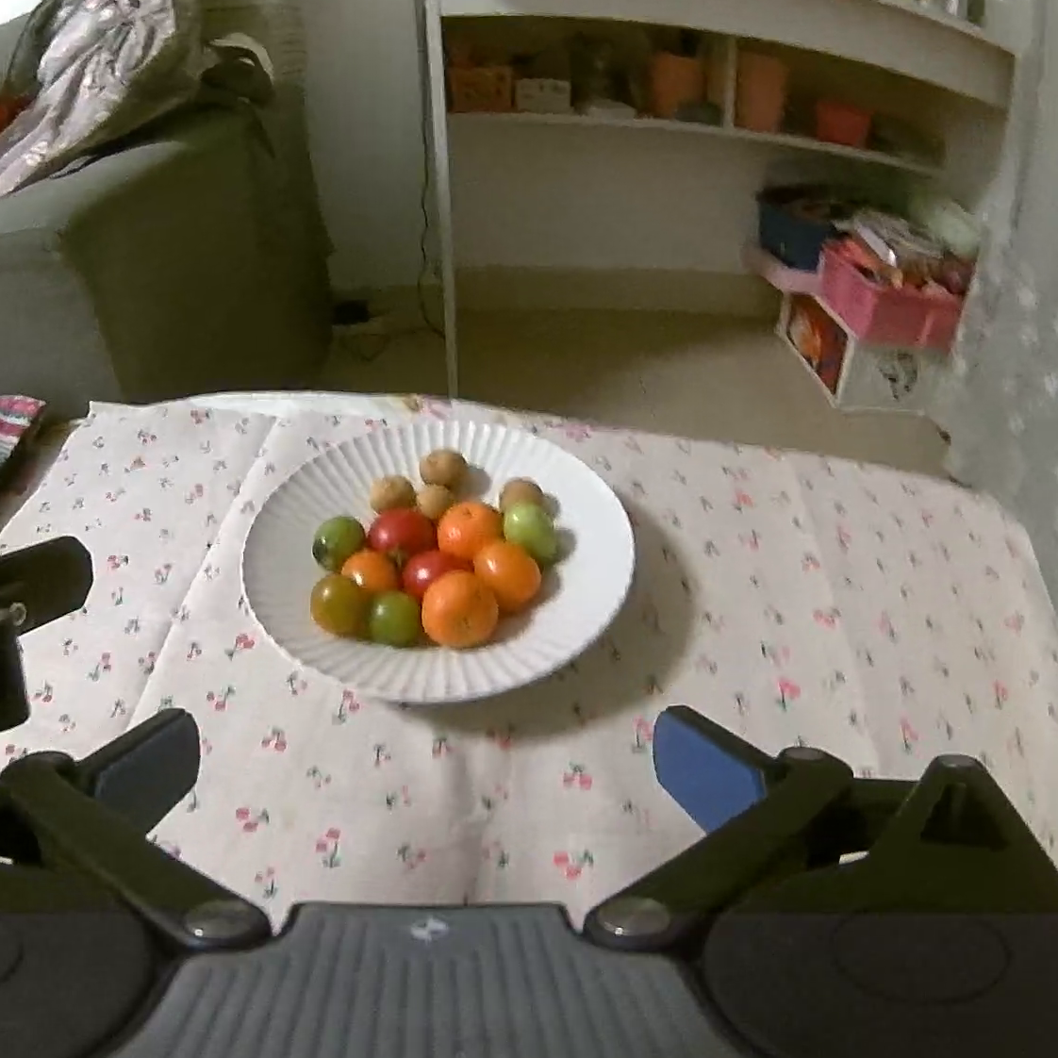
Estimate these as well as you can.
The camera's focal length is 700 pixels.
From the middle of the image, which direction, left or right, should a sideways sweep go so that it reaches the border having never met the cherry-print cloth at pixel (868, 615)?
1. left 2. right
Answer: 1
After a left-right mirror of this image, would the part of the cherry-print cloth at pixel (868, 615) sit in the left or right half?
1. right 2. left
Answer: 2
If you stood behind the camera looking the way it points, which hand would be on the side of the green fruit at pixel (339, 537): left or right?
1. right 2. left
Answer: 2
